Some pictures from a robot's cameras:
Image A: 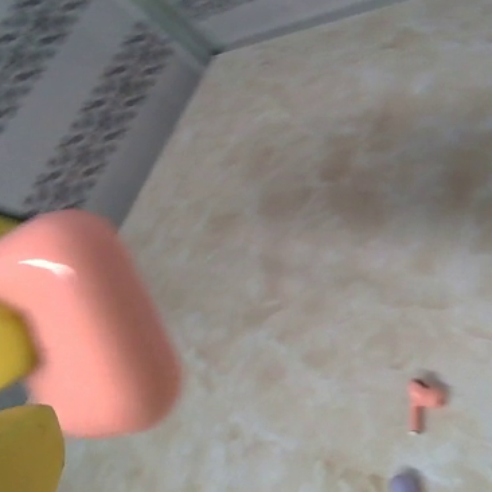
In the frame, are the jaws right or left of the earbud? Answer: Left
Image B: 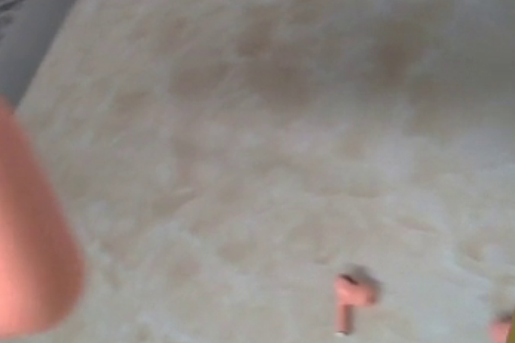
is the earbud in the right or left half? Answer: Right
